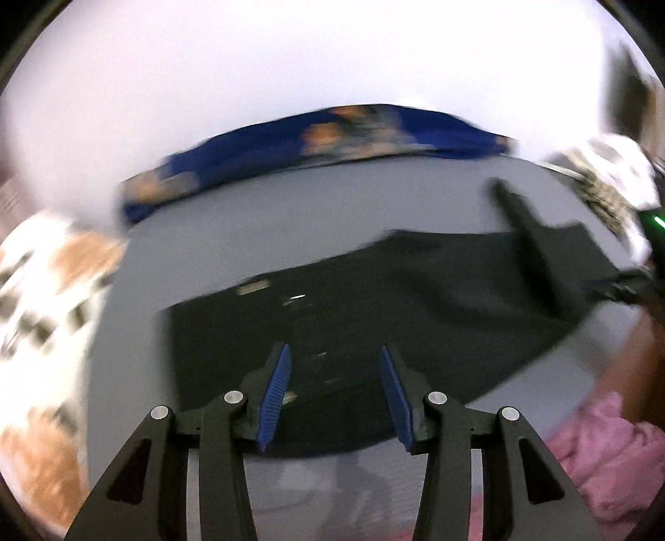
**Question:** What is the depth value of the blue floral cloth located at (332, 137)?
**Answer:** That's 0.460 m.

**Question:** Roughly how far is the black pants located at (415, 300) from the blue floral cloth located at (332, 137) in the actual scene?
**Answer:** roughly 0.382 m

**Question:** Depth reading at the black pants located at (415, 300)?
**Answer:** It's roughly 0.249 m from the lens.

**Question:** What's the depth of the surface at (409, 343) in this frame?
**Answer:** Roughly 0.220 m.

